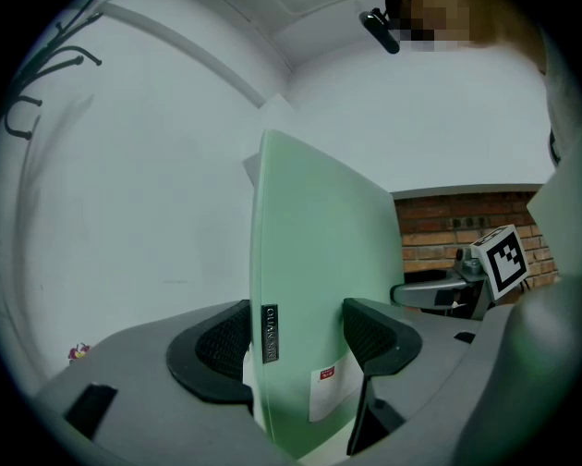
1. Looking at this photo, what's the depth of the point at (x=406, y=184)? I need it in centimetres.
about 40.6 centimetres
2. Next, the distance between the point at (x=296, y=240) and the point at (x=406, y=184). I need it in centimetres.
about 54.3 centimetres
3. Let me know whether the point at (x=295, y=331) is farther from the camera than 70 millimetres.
yes
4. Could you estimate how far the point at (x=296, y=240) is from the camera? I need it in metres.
about 0.103 metres
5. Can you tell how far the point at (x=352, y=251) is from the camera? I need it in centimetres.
about 12.3 centimetres
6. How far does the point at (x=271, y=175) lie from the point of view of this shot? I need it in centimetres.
about 10.0 centimetres
